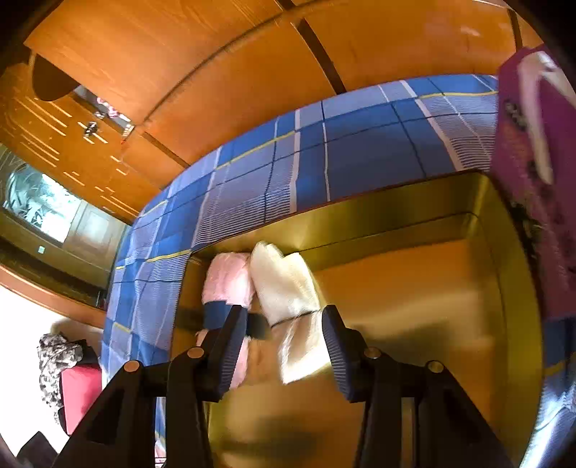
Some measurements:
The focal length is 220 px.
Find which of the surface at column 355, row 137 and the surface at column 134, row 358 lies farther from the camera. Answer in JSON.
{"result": "surface at column 134, row 358"}
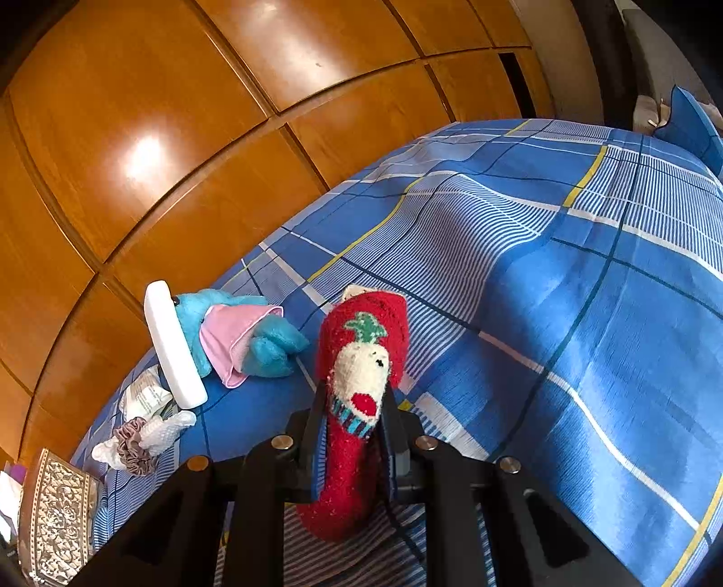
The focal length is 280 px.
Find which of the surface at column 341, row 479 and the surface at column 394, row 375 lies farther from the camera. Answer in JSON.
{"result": "surface at column 394, row 375"}
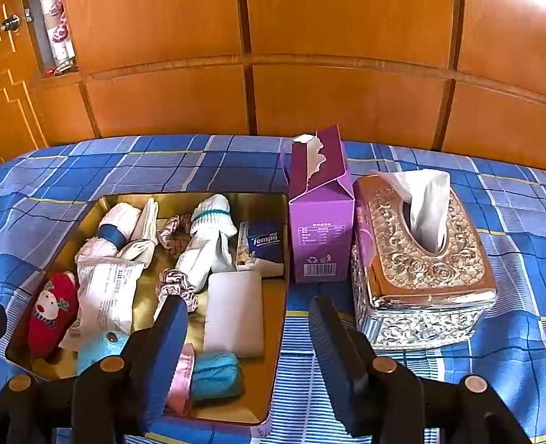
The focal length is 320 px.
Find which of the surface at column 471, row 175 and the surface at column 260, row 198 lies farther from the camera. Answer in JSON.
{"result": "surface at column 471, row 175"}
